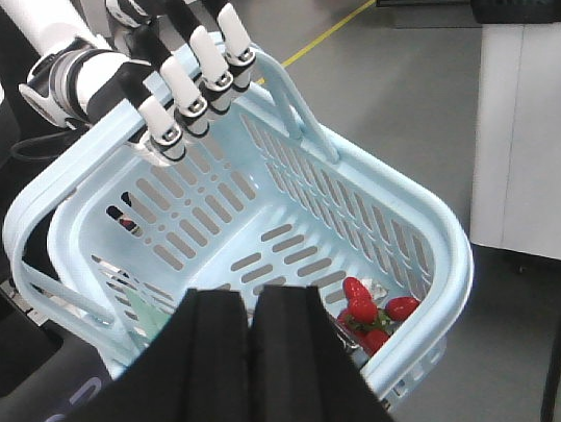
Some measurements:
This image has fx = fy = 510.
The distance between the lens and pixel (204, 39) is 30.8 cm.
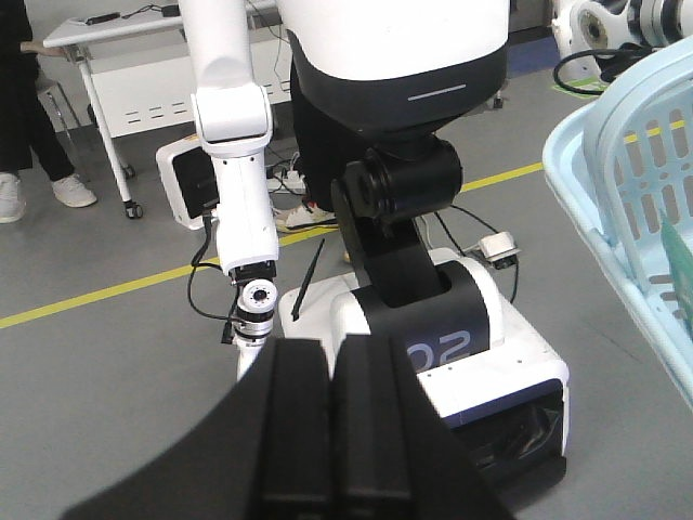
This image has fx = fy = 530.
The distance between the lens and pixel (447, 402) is 90.5 cm.
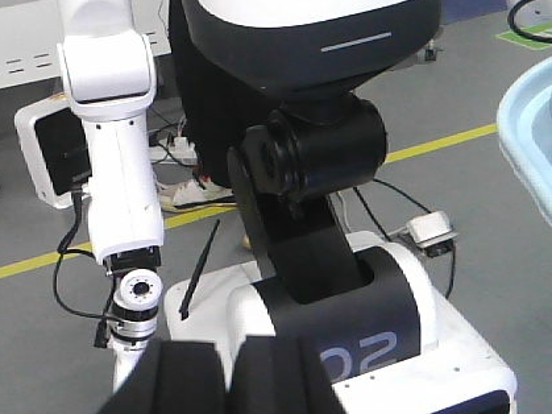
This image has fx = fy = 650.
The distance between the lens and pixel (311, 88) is 71.5 cm.
